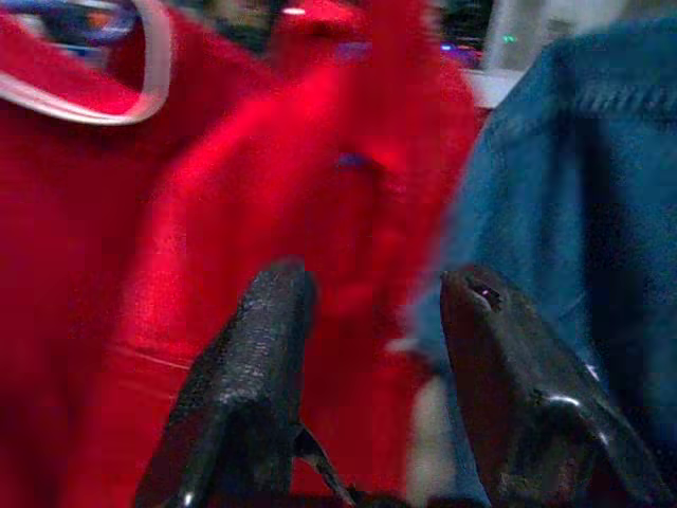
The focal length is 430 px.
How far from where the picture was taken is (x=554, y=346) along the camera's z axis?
6.8 centimetres

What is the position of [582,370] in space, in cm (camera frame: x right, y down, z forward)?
(3.6, 1.8, 6.5)

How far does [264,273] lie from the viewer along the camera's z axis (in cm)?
8.7

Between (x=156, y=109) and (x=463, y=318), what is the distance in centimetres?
21.9

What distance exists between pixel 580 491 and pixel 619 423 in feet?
0.035

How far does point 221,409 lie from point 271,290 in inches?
1.03

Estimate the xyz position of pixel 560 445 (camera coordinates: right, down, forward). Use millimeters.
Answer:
(31, 27, 60)

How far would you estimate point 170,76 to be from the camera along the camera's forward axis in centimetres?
24.9

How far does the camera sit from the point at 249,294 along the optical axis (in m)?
0.080

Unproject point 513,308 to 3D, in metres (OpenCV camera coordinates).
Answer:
(0.030, 0.010, 0.076)

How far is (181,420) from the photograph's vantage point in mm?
60

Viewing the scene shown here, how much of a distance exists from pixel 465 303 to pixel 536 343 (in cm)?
1.7

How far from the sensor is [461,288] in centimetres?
8.7

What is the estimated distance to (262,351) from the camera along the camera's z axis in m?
0.066

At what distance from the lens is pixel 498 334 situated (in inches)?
2.79

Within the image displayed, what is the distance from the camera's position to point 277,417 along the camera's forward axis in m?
0.063
